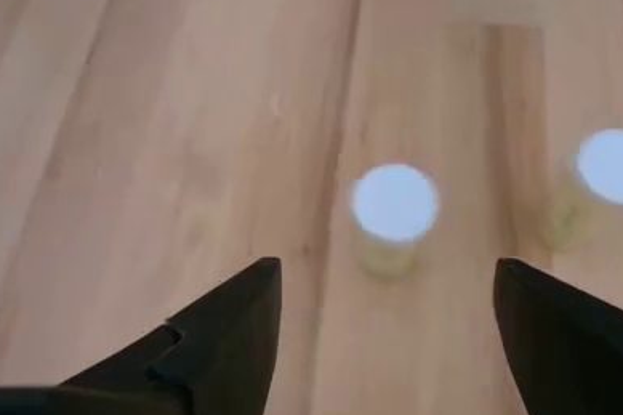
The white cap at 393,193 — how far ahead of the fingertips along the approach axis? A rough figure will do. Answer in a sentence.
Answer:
The gripper's remaining advance to be level with the white cap at 393,193 is 0.06 m.
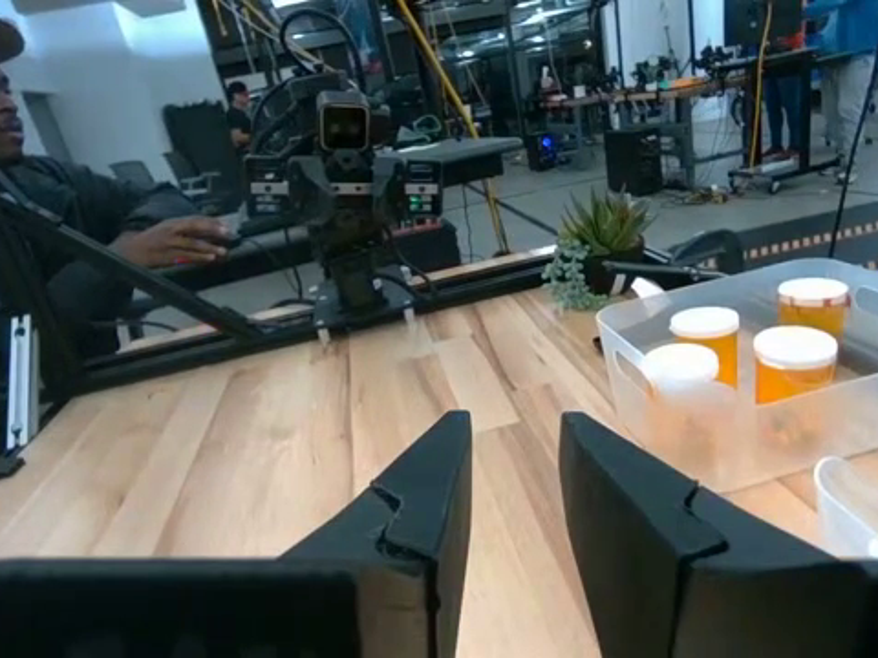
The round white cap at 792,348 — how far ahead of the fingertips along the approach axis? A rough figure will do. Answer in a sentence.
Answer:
The gripper's remaining advance to be level with the round white cap at 792,348 is 0.23 m.
